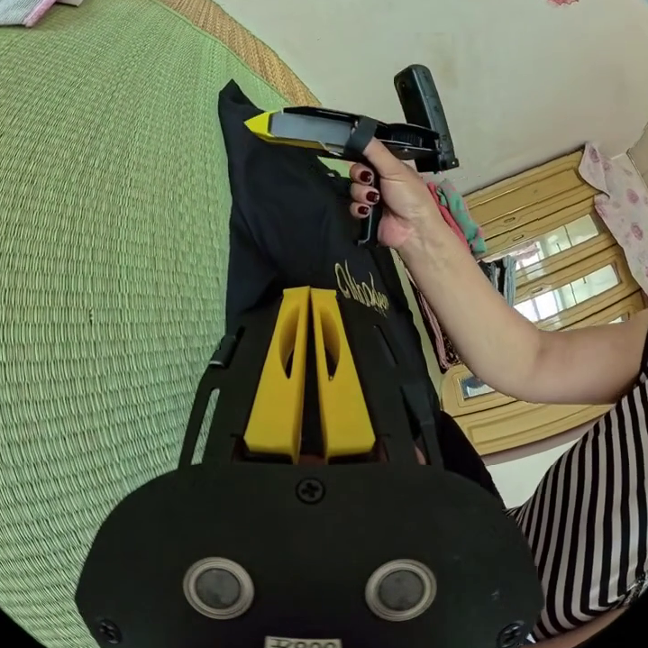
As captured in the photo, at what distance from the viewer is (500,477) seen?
135.9cm

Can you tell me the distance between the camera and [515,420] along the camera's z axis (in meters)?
1.45

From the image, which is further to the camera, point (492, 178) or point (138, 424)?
point (492, 178)

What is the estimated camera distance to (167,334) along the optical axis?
116 mm

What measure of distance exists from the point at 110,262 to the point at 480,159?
68.71 inches

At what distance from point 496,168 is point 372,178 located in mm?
1764

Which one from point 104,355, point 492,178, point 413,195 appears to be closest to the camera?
point 104,355

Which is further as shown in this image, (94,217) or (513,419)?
(513,419)

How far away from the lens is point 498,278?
1230 millimetres

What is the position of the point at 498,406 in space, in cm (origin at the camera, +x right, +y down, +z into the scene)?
(124.3, 60.3, 152.7)

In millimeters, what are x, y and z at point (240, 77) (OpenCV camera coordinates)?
(-119, -355, 245)

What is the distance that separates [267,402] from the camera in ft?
0.24

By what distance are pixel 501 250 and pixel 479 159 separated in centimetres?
63.7

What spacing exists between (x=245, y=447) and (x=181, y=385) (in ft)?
0.23

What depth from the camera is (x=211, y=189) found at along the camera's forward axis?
0.17m

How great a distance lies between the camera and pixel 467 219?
1.17 m

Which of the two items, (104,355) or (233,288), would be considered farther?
(233,288)

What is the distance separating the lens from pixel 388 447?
0.06 meters

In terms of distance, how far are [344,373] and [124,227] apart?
0.13 m

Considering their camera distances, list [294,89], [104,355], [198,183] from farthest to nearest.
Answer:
[294,89] → [198,183] → [104,355]

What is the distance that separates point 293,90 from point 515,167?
1750 mm

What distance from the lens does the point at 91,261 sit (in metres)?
0.09

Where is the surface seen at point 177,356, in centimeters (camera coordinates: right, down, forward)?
(-7.5, 1.8, 11.8)
